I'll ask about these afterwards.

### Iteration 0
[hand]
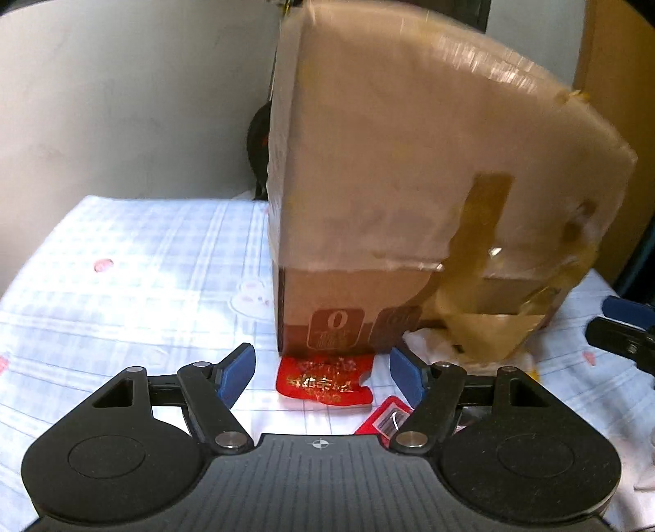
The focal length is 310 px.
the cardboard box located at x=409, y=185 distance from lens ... 13.1 cm.
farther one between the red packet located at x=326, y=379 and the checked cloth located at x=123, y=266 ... The checked cloth.

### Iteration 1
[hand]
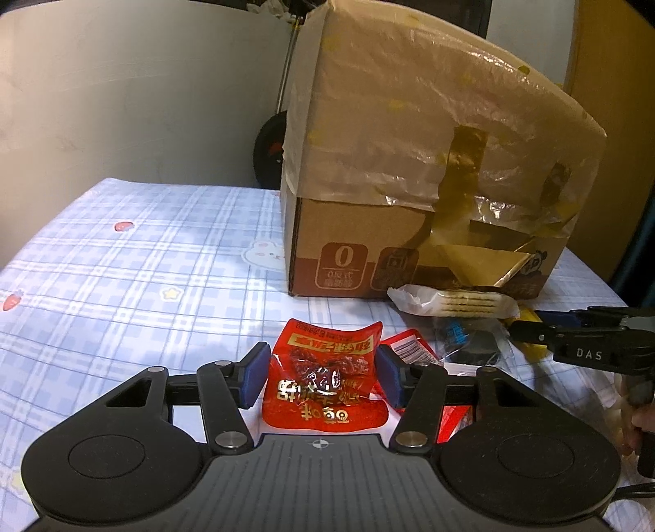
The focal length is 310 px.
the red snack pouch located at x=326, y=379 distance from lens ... 14.7 cm.

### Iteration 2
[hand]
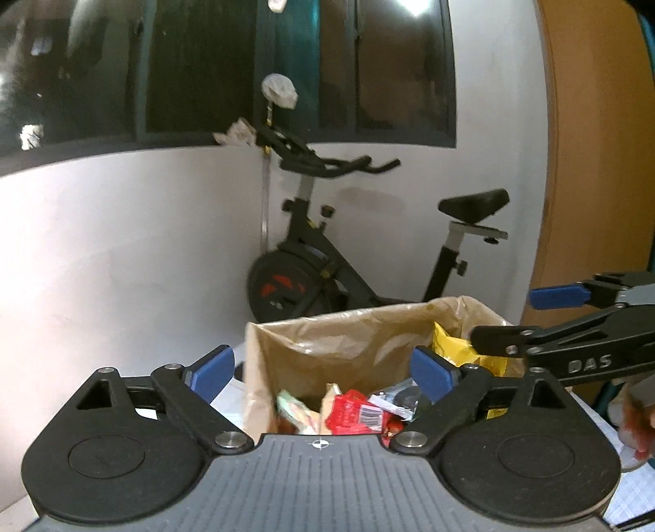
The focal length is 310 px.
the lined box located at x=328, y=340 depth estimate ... 34.2 cm.
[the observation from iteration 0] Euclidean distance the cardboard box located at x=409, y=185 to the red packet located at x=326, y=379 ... 14.0 cm.
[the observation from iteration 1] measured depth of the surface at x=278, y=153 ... 124.4 cm.
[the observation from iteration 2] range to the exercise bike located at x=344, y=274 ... 117.3 cm.
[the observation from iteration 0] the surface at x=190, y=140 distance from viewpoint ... 103.9 cm.
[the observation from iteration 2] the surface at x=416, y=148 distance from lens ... 114.4 cm.
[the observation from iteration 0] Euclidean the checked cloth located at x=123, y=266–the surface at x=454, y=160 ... 30.7 cm.
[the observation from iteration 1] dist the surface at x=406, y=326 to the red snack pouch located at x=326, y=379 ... 10.9 cm.
